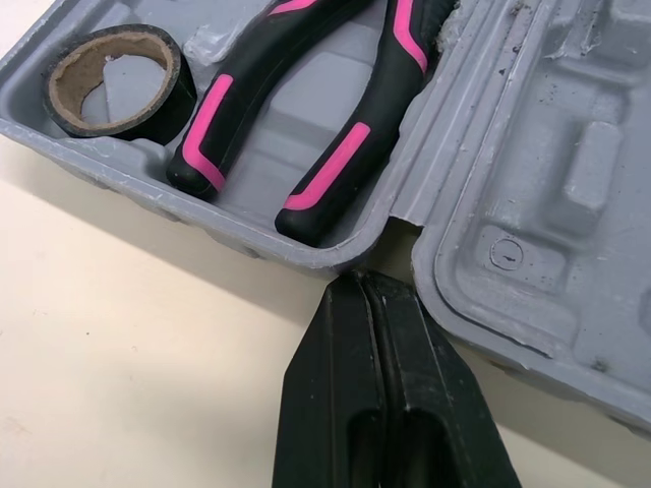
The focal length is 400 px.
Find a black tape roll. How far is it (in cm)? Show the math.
Location: (75, 73)
Endpoints: (46, 76), (194, 87)
Size in the image = sqrt((194 - 46)**2 + (87 - 76)**2) = 148 px
True size ~ 4.4 cm
Depth = focal length * true size / size in the image = 400 * 4.4 / 148 = 11.9 cm
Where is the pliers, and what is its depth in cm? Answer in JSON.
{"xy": [290, 25], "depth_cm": 11.2}
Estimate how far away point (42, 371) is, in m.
0.100
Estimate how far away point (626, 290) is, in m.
0.086
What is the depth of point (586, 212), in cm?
9.1
